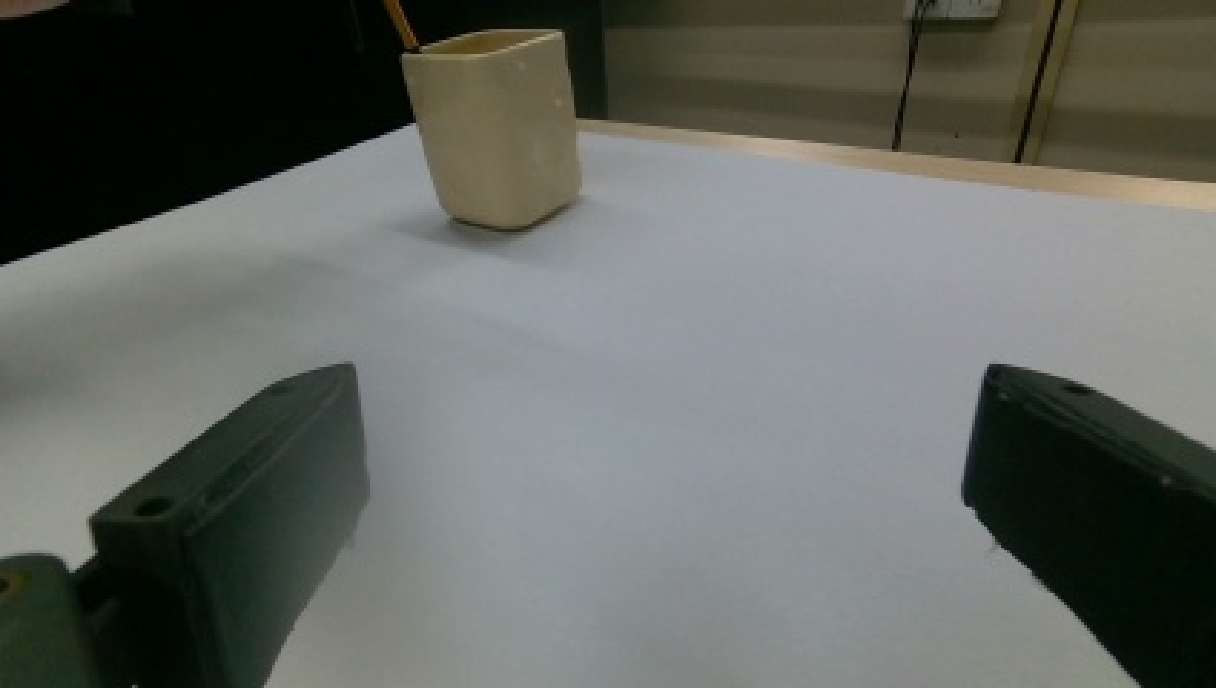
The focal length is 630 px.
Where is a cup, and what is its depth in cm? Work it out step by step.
Pixel: (494, 127)
Opposite edges: (424, 149), (572, 112)
Apparent span = √((572 − 424)² + (149 − 112)²) = 153 px
True span ≈ 9.7 cm
Distance from the camera = focal length × true span ÷ apparent span = 630 × 9.7 ÷ 153 = 39.9 cm
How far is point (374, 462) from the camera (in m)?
0.242
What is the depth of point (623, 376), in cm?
26.9
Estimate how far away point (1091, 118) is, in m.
1.198
